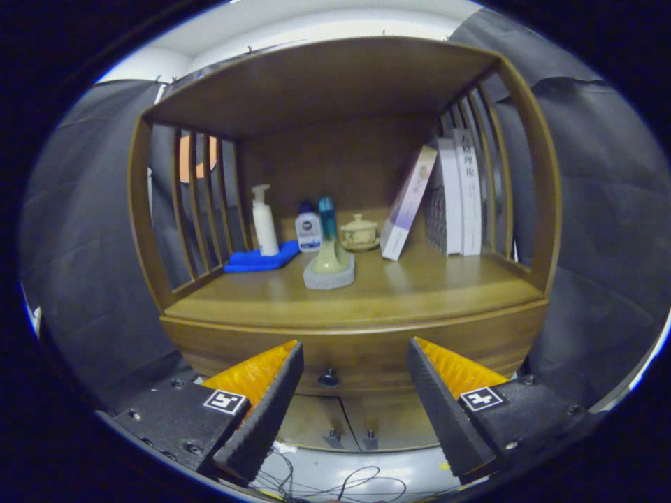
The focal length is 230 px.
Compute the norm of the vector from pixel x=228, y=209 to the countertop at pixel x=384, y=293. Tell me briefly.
44.6 centimeters
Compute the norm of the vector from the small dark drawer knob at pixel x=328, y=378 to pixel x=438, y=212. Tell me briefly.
36.8 centimeters
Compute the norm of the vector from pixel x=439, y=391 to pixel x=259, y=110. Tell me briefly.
51.5 centimeters
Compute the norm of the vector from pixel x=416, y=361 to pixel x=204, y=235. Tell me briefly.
43.9 centimeters
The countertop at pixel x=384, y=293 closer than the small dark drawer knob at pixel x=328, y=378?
no
